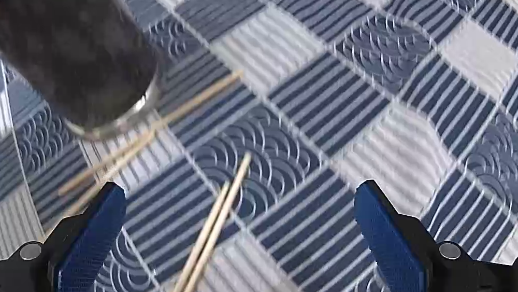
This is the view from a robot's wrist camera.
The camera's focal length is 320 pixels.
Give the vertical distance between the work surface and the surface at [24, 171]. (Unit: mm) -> Approx. 0 millimeters.
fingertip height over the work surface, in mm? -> Approx. 85 millimeters.
